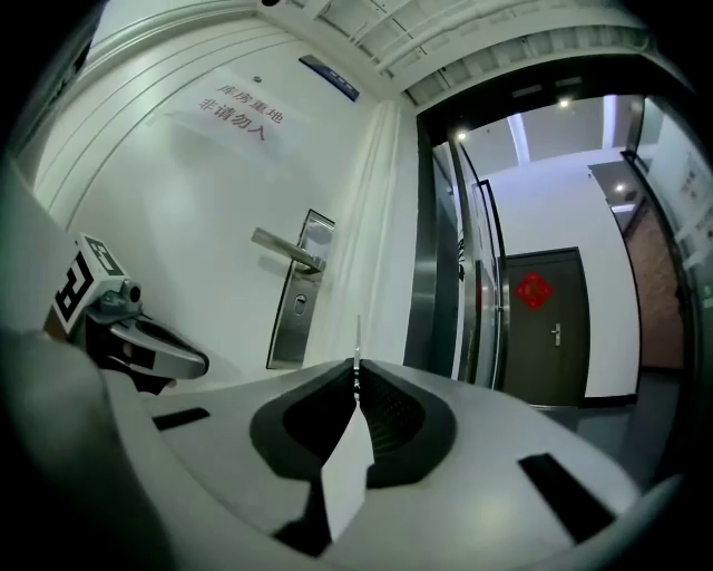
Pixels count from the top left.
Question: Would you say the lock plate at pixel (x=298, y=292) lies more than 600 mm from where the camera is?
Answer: No

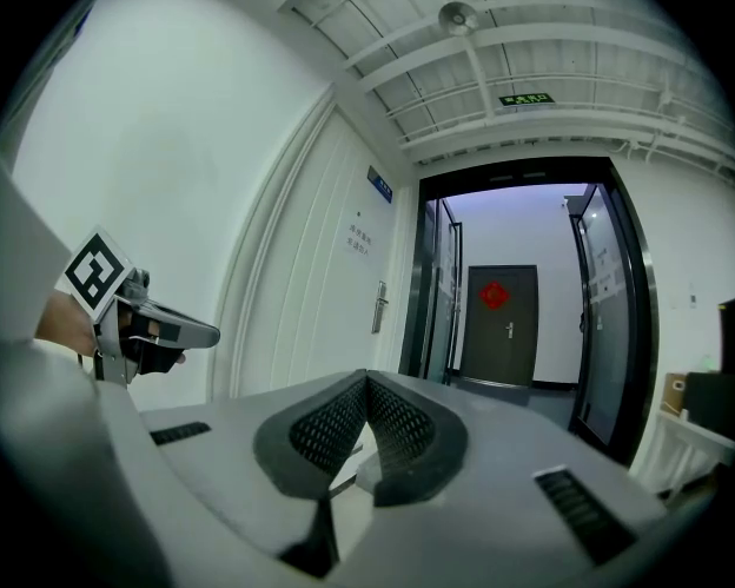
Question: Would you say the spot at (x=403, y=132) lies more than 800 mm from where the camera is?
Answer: Yes

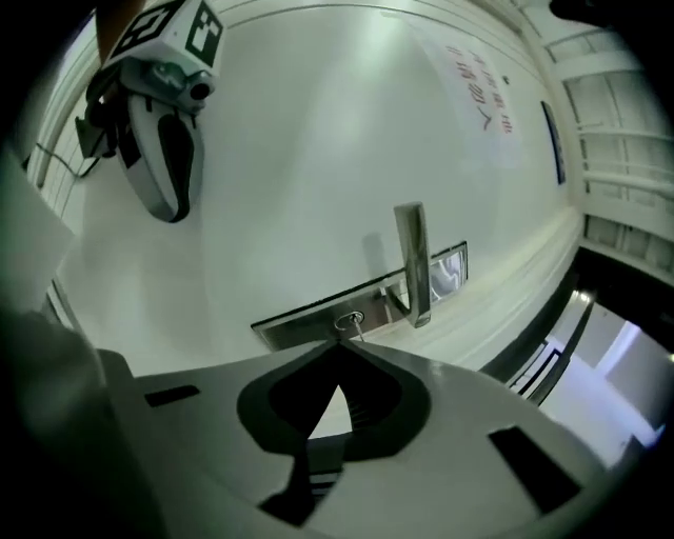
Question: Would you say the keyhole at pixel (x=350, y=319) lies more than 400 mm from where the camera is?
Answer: No

